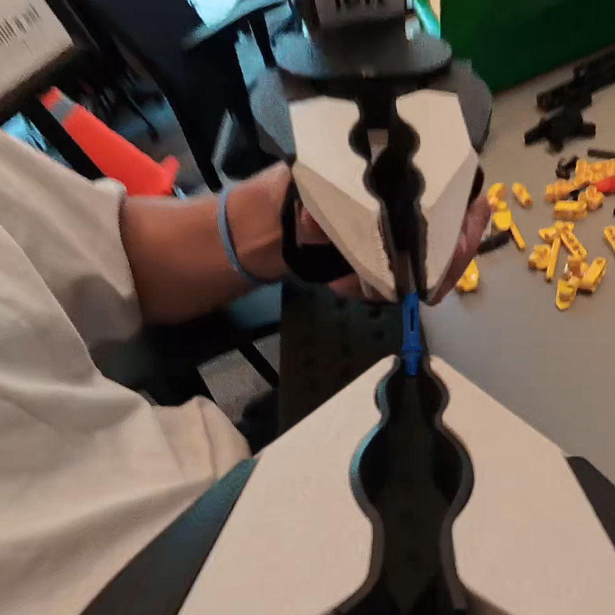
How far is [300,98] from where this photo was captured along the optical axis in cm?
21.6

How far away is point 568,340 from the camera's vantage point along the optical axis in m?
0.275

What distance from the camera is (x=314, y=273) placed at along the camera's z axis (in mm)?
230

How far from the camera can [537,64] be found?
507 millimetres

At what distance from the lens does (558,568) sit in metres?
0.061

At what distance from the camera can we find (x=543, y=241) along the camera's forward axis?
346 mm

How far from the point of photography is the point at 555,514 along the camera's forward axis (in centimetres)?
7.1

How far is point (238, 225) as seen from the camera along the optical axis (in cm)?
38.4
